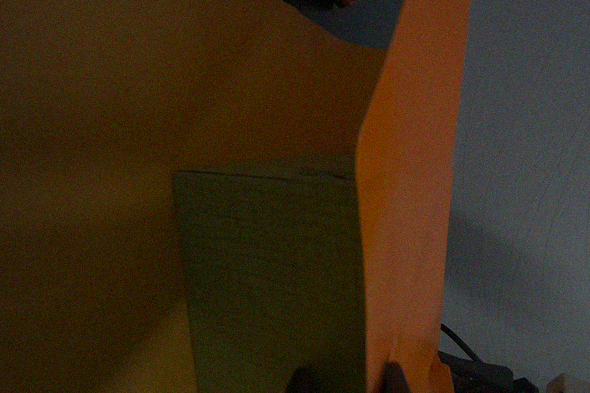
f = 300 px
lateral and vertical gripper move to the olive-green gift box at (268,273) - Left by 1.9 centimeters; up by 3.7 centimeters
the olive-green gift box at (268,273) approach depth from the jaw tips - 0.7 centimeters
